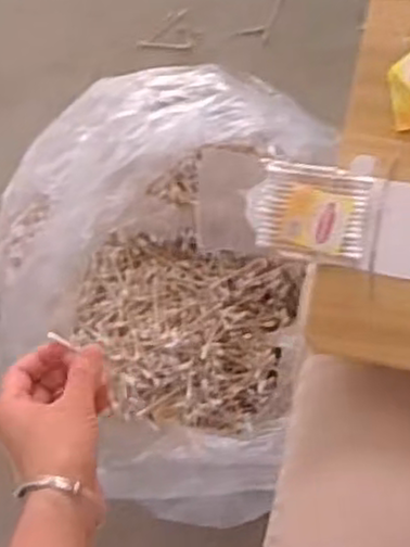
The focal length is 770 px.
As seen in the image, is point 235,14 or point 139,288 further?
point 235,14

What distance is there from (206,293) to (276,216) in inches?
15.03

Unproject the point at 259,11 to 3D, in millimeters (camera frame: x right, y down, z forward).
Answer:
(71, -329, 991)

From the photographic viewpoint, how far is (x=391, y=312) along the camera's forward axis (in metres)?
0.474

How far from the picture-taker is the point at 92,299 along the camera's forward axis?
87.7 centimetres

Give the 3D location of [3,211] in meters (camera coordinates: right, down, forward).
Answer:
(-0.238, -0.073, 0.952)

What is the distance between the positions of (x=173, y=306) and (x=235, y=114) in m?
0.221

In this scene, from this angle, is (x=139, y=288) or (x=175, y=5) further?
(x=175, y=5)

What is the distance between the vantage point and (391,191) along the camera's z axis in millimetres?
482

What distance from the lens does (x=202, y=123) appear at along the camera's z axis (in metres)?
0.837

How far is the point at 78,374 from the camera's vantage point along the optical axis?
51.0cm

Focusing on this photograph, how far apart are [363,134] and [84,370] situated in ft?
0.789

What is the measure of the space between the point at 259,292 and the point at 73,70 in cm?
39.8

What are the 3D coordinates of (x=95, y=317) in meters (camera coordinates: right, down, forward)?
(-0.120, 0.050, 0.869)

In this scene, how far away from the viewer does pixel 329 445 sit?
0.514 meters

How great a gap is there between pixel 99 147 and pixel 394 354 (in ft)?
1.553

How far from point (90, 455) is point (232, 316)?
1.311 ft

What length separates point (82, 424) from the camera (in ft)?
1.587

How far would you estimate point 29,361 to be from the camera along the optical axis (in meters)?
0.531

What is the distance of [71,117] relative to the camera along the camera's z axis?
95.3cm
